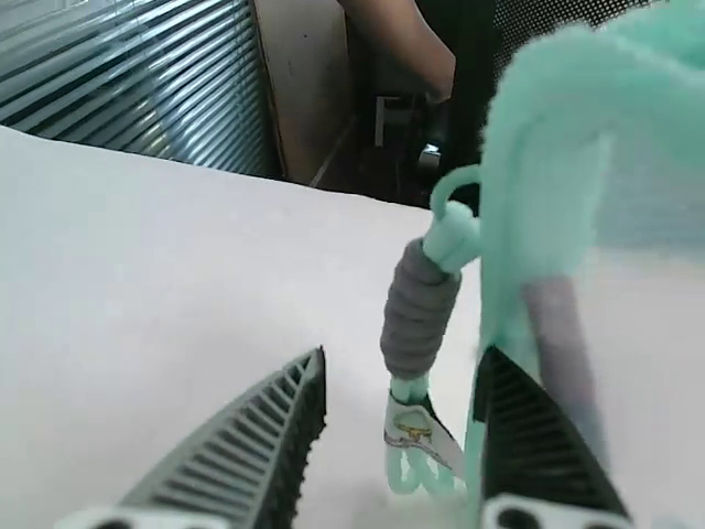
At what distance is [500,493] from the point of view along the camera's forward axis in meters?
0.082

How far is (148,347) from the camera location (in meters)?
0.279

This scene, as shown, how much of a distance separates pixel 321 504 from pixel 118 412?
0.365ft

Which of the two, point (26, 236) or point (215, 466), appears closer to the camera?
point (215, 466)

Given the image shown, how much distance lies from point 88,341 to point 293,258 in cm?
13.2

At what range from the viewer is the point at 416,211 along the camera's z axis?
38.7cm

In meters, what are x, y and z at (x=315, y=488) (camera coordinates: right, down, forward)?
(-0.017, 0.101, 0.226)

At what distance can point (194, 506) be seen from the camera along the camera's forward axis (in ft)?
0.263

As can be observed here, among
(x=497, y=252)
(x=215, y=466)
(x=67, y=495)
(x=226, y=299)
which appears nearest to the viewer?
(x=215, y=466)

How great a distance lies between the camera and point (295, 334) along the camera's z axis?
0.291 metres

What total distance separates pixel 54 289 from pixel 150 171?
0.460 feet

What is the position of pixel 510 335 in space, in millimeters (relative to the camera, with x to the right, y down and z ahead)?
(40, 18, 128)

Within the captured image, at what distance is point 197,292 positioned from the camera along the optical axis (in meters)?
0.313

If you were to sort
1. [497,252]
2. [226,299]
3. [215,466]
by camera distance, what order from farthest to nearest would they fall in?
[226,299] > [497,252] > [215,466]

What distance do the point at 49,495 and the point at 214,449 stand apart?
178 mm

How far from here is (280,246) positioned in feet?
1.142

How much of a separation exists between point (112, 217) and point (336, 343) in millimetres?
199

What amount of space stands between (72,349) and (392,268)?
197 millimetres

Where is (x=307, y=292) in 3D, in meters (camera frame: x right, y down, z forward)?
(-0.029, 0.017, 0.317)

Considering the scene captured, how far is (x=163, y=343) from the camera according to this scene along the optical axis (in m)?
0.282

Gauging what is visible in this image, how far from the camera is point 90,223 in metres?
0.359

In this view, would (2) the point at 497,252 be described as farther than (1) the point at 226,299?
No

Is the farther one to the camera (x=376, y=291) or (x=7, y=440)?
(x=376, y=291)
